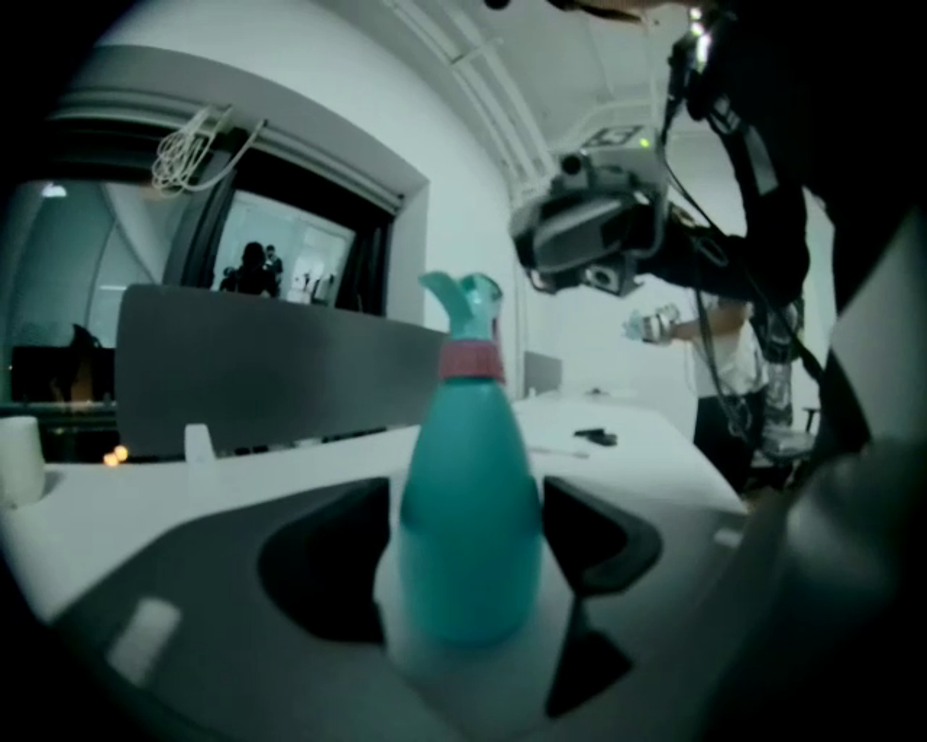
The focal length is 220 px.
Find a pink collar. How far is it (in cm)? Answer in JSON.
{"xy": [471, 358], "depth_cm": 8.8}
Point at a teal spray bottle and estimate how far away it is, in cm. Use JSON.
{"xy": [467, 523], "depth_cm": 6.7}
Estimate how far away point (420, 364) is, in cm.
53.2
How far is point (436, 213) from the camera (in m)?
0.854
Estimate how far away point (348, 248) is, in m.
1.036
